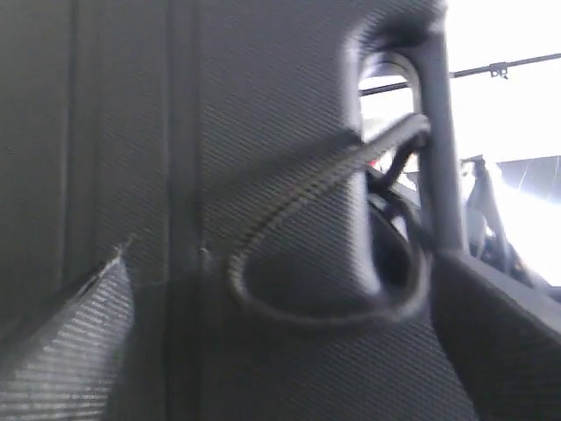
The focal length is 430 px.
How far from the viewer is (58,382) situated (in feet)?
0.275

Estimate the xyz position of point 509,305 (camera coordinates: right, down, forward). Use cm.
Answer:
(4.5, 2.3, 8.6)

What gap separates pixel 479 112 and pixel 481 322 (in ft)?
4.284

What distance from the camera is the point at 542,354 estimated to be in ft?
0.247

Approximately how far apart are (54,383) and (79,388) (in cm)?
1.1

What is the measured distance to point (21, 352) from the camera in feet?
0.239

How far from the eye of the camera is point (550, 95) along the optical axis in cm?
114.9

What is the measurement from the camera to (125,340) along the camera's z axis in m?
0.116

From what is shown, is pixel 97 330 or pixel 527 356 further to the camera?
pixel 97 330

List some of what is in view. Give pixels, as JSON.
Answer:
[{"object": "case", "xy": [132, 175]}, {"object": "cord", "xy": [308, 190]}]

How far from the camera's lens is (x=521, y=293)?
3.53 inches

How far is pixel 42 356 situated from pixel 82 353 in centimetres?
1.6

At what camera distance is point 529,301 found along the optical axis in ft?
0.282

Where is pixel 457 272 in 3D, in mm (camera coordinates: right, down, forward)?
(43, 20, 105)

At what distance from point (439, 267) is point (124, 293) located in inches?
3.31

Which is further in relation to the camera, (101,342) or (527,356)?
(101,342)

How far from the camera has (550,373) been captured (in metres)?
0.073
